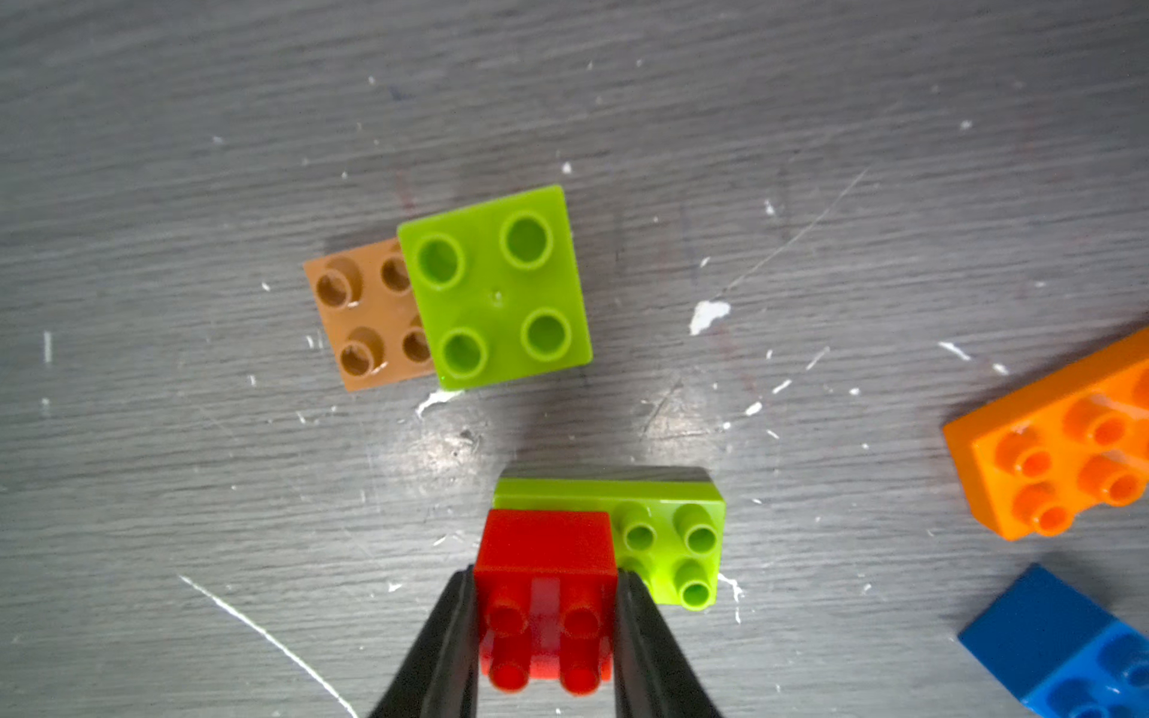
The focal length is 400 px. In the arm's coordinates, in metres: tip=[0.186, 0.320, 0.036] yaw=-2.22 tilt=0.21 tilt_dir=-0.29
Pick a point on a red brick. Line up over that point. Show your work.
Red brick: at (546, 540)
Going straight down, the gripper lands at: (562, 590)
Offset right in the image ≈ -0.003 m
Offset up in the image ≈ 0.011 m
Image right, in the arm's axes = (cos(yaw), sin(yaw)) = (cos(-2.22), sin(-2.22)) = (-0.605, -0.797)
Image up, in the arm's axes = (-sin(yaw), cos(yaw)) = (0.797, -0.605)
Move = offset right × image right + offset up × image up = -0.003 × (-0.605, -0.797) + 0.011 × (0.797, -0.605) = (0.011, -0.004) m
Goal = tip + move = (0.186, 0.320) + (0.011, -0.004) = (0.197, 0.316) m
Distance to move = √(0.011² + (-0.004)²) = 0.012 m
Lined up to begin with (within 0.02 m)? 0.012 < 0.02, so yes
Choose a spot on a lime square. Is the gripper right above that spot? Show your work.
Lime square: at (497, 280)
Going straight down, the gripper lands at: (562, 590)
Offset right in the image ≈ -0.012 m
Offset up in the image ≈ 0.067 m
Image right, in the arm's axes = (cos(yaw), sin(yaw)) = (cos(-2.22), sin(-2.22)) = (-0.605, -0.797)
Image up, in the arm's axes = (-sin(yaw), cos(yaw)) = (0.797, -0.605)
Move = offset right × image right + offset up × image up = -0.012 × (-0.605, -0.797) + 0.067 × (0.797, -0.605) = (0.061, -0.031) m
Goal = tip + move = (0.186, 0.320) + (0.061, -0.031) = (0.247, 0.289) m
Distance to move = √(0.061² + (-0.031)²) = 0.068 m
Lined up (within 0.02 m)? 0.068 ≥ 0.02, so no
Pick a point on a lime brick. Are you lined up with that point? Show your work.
Lime brick: at (675, 528)
Going straight down, the gripper lands at: (562, 590)
Offset right in the image ≈ 0.029 m
Offset up in the image ≈ 0.006 m
Image right, in the arm's axes = (cos(yaw), sin(yaw)) = (cos(-2.22), sin(-2.22)) = (-0.605, -0.797)
Image up, in the arm's axes = (-sin(yaw), cos(yaw)) = (0.797, -0.605)
Move = offset right × image right + offset up × image up = 0.029 × (-0.605, -0.797) + 0.006 × (0.797, -0.605) = (-0.013, -0.027) m
Goal = tip + move = (0.186, 0.320) + (-0.013, -0.027) = (0.173, 0.293) m
Distance to move = √((-0.013)² + (-0.027)²) = 0.030 m
Lined up (within 0.02 m)? 0.030 ≥ 0.02, so no
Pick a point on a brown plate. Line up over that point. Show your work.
Brown plate: at (358, 323)
Going straight down, the gripper lands at: (562, 590)
Offset right in the image ≈ -0.050 m
Offset up in the image ≈ 0.056 m
Image right, in the arm's axes = (cos(yaw), sin(yaw)) = (cos(-2.22), sin(-2.22)) = (-0.605, -0.797)
Image up, in the arm's axes = (-sin(yaw), cos(yaw)) = (0.797, -0.605)
Move = offset right × image right + offset up × image up = -0.050 × (-0.605, -0.797) + 0.056 × (0.797, -0.605) = (0.075, 0.006) m
Goal = tip + move = (0.186, 0.320) + (0.075, 0.006) = (0.261, 0.326) m
Distance to move = √(0.075² + 0.006²) = 0.075 m
Lined up to begin with (within 0.02 m)? 0.075 ≥ 0.02, so no
